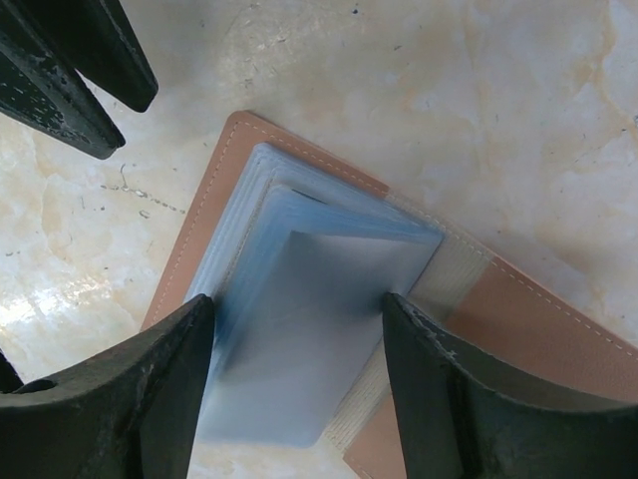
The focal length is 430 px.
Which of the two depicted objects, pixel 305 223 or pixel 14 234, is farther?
pixel 14 234

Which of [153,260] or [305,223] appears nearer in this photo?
[305,223]

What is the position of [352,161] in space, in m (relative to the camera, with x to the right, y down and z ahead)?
(0.011, -0.027, 0.147)

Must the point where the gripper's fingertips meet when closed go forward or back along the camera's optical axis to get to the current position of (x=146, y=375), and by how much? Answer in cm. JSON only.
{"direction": "back", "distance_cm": 6.8}

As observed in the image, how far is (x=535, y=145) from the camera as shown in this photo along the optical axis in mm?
141

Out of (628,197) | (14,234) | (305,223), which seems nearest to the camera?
(305,223)

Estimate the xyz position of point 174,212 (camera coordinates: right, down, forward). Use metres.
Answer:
(-0.053, -0.010, 0.158)

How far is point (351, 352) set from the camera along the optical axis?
152 millimetres

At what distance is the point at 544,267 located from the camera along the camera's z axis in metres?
0.156

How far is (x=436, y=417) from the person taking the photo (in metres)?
0.089

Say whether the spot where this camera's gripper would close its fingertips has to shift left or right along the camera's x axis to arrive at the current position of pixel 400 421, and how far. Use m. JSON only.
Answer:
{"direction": "right", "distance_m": 0.030}

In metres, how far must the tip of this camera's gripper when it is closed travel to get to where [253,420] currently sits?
0.049

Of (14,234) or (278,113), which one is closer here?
(278,113)

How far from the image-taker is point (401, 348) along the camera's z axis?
0.120m

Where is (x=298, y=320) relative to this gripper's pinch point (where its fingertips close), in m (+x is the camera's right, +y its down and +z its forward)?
(0.000, 0.004, -0.011)

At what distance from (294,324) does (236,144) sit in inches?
2.51

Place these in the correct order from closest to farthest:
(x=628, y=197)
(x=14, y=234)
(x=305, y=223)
(x=305, y=223) < (x=628, y=197) < (x=14, y=234)

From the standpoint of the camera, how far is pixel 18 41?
3.11 inches

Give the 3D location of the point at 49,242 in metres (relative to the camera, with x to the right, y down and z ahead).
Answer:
(-0.106, 0.001, 0.166)

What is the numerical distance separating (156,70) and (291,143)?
5.0 cm

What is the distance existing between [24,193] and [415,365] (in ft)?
0.502

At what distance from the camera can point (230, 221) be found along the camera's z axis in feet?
0.481

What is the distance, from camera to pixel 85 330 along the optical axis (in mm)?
180

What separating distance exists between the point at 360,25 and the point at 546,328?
0.111m

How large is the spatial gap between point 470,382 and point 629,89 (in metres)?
0.115

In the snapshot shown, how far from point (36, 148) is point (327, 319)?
12.1 cm

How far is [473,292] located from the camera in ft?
0.466
